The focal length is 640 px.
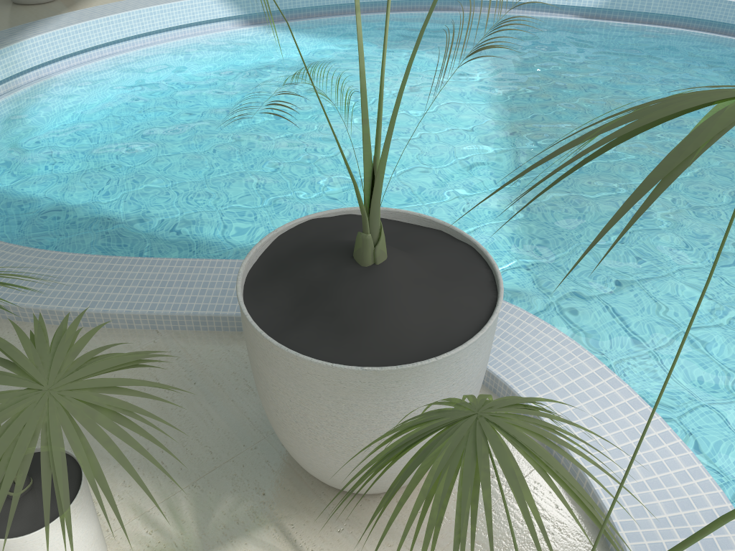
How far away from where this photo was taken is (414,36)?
242 inches

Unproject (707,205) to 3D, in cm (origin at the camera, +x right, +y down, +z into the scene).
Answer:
(196, -40, 366)

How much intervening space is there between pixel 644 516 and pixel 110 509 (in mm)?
1458

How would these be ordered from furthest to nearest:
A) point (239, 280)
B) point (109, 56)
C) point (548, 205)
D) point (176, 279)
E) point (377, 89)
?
point (109, 56)
point (377, 89)
point (548, 205)
point (176, 279)
point (239, 280)

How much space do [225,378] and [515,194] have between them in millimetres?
2218

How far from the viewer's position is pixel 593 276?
10.2 feet

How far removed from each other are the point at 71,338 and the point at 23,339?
0.25ft

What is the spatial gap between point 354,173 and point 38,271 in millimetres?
1951

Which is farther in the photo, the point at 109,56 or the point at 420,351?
the point at 109,56

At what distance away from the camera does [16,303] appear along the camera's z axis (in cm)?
236

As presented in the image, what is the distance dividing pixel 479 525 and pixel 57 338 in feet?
3.96

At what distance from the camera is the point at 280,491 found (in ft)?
6.02

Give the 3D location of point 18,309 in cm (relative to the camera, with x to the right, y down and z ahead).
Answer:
(-130, 13, 236)

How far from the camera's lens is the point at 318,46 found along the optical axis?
19.3 feet

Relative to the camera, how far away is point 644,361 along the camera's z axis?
104 inches

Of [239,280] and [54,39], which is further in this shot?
[54,39]

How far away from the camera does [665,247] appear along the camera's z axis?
3.32 metres

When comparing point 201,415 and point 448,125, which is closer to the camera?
point 201,415

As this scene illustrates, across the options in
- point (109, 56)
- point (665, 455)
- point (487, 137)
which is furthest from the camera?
point (109, 56)

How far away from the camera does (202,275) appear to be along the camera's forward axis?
8.24 ft

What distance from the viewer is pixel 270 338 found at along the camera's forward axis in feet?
4.60

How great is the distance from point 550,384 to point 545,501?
39 cm

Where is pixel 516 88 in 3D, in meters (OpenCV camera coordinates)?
(1.19, -1.50, 5.09)
